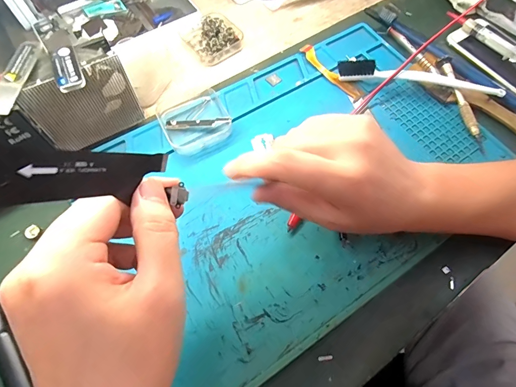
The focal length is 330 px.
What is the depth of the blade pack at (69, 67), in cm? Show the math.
Edge pixels: (58, 48), (74, 90)
True size ≈ 3.4 cm
Apparent size = √((74 - 58)² + (90 - 48)²) = 45 px
Distance from the camera = focal length · true size / apparent size = 330 · 3.4 / 45 = 24.9 cm
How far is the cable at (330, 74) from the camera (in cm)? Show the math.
Edge pixels: (302, 46), (360, 99)
True size ≈ 8.6 cm
Apparent size = √((360 - 302)² + (99 - 46)²) = 79 px
Distance from the camera = focal length · true size / apparent size = 330 · 8.6 / 79 = 35.9 cm
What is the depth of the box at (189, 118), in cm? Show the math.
Edge pixels: (166, 139), (227, 110)
True size ≈ 6.7 cm
Apparent size = √((227 - 166)² + (139 - 110)²) = 68 px
Distance from the camera = focal length · true size / apparent size = 330 · 6.7 / 68 = 32.5 cm
